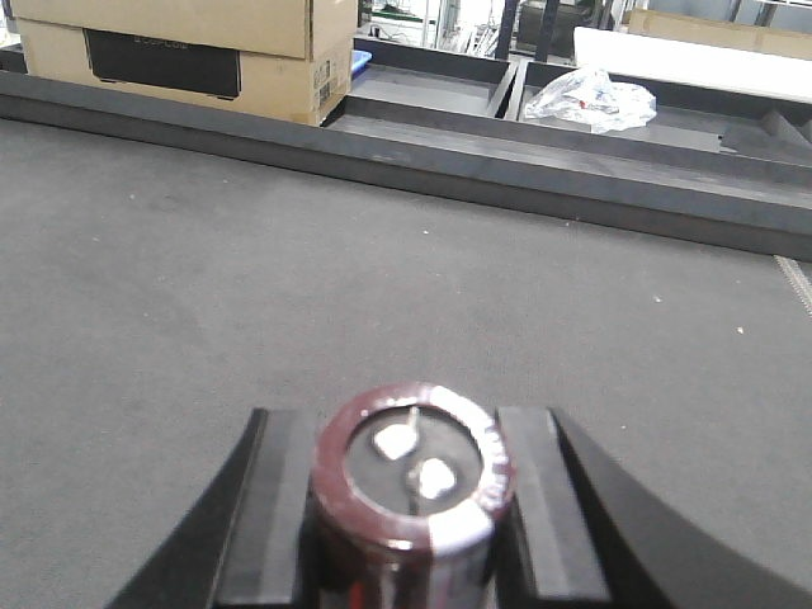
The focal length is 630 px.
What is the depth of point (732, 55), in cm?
212.2
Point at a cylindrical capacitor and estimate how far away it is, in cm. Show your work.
Location: (412, 468)
Endpoints: (315, 496), (511, 496)
Size in pixels = 511 - 315 = 196 px
Physical size: about 2.7 cm
Distance = focal length * physical size / size in pixels = 630 * 2.7 / 196 = 8.7 cm
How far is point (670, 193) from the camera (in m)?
0.860
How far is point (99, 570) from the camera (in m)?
0.426
